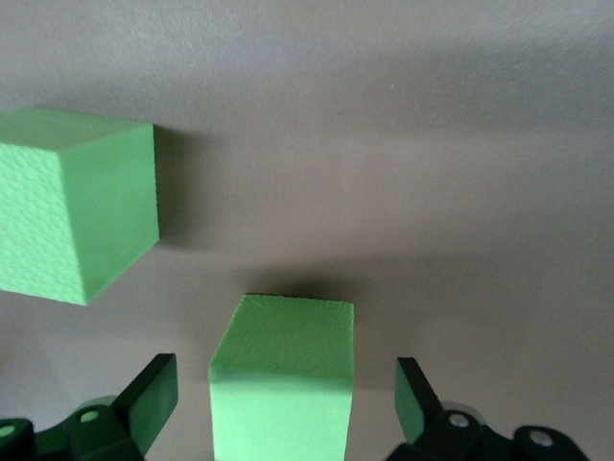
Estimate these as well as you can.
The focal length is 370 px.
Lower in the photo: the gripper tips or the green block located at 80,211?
The gripper tips

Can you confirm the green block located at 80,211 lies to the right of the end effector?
No

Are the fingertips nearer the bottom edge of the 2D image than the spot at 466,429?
No

